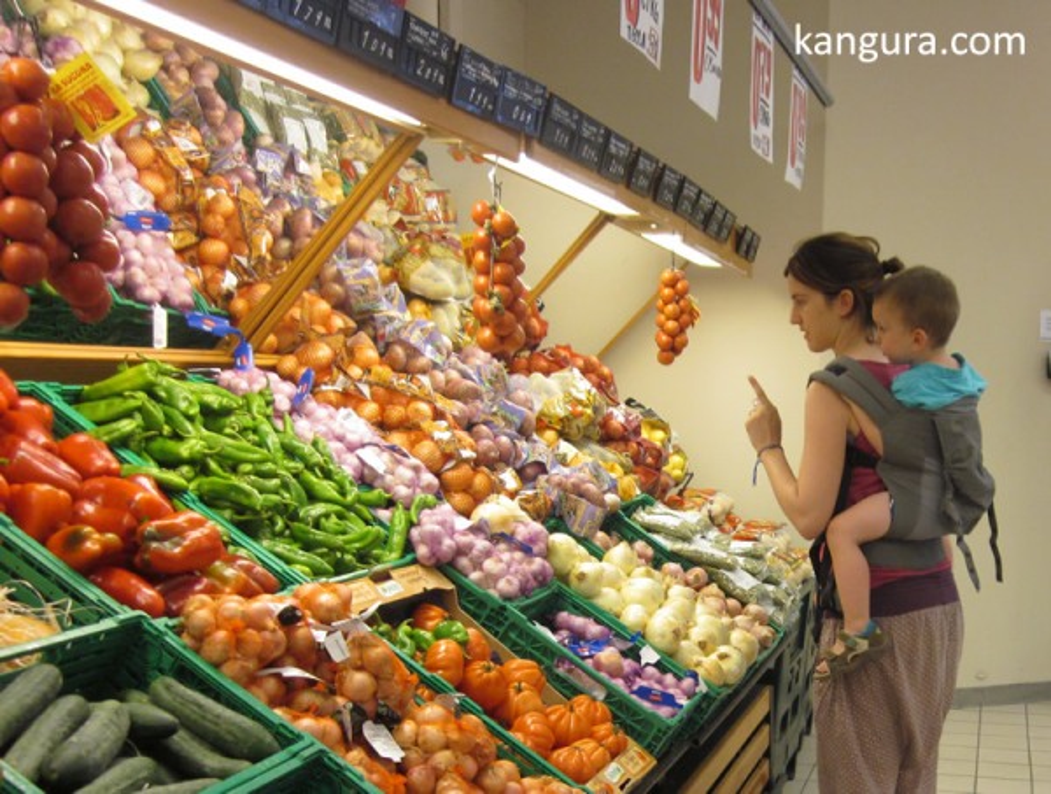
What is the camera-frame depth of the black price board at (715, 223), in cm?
579.7
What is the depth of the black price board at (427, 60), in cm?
274.4
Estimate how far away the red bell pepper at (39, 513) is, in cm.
236.9
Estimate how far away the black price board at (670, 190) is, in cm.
493.0
